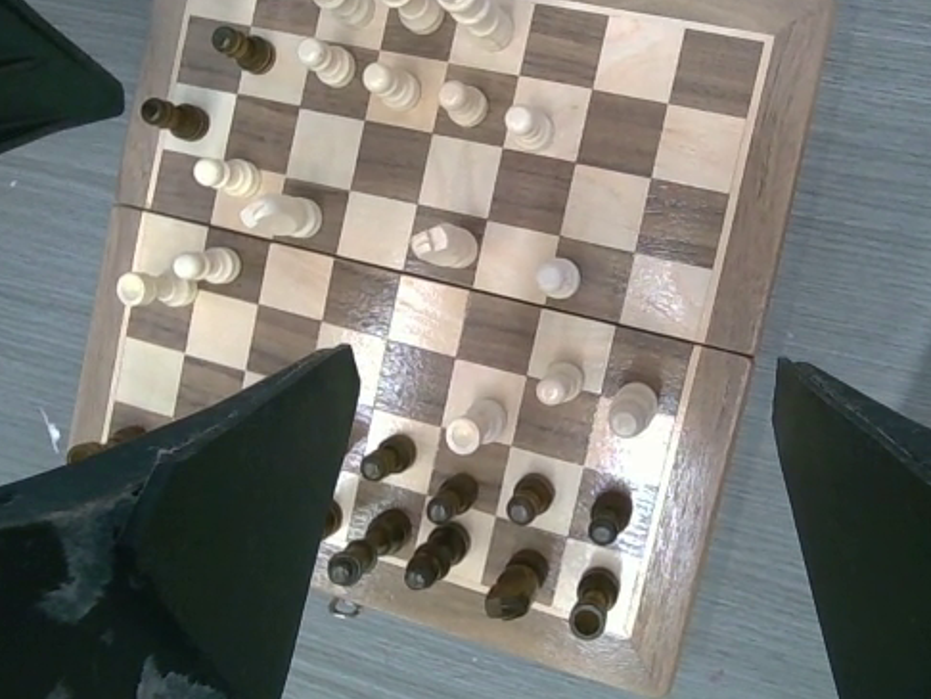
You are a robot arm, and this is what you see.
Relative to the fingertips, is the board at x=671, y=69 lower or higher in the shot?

Higher

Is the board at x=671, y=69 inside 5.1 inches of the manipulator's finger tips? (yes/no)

No

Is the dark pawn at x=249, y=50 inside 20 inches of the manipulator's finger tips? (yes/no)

Yes

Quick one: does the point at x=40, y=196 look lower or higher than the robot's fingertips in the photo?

Higher

